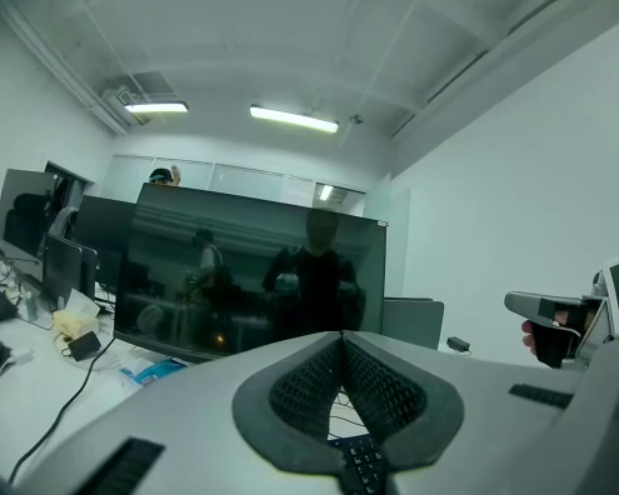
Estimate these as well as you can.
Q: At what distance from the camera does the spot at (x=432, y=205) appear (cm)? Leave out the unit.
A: 187.7
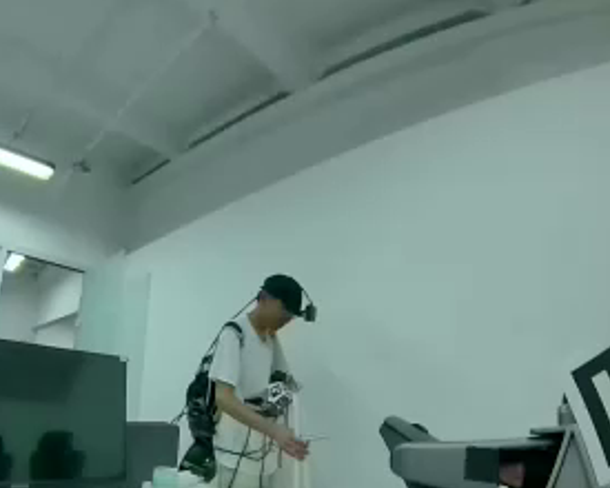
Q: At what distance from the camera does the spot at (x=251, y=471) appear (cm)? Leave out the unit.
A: 123.7
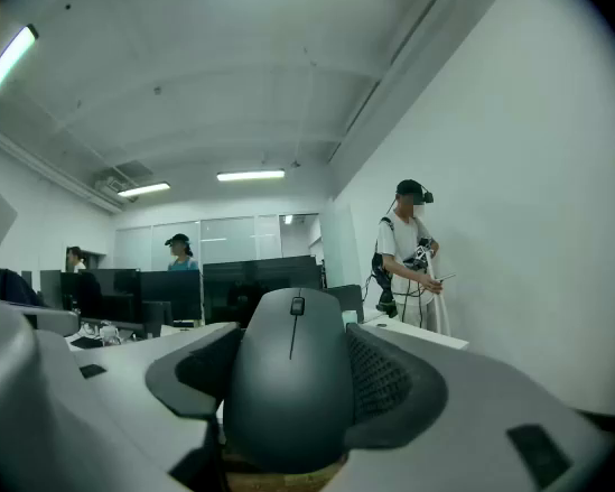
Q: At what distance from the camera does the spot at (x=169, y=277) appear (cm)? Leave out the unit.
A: 107.1
